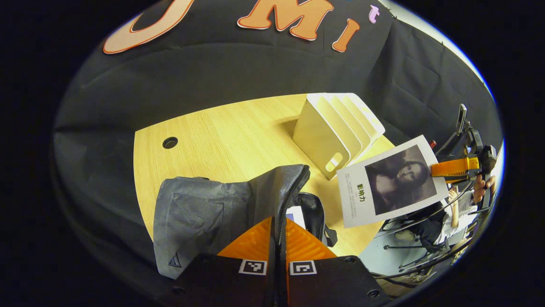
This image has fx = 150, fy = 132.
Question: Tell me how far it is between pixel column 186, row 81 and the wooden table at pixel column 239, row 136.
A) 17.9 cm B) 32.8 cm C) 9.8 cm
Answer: B

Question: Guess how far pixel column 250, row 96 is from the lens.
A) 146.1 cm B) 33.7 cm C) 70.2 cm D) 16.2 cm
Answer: C

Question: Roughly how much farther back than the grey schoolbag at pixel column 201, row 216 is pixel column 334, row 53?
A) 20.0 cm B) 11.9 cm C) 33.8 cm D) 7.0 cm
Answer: C

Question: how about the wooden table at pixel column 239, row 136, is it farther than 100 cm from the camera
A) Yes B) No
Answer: B

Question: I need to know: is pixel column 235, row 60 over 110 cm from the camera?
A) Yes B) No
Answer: B

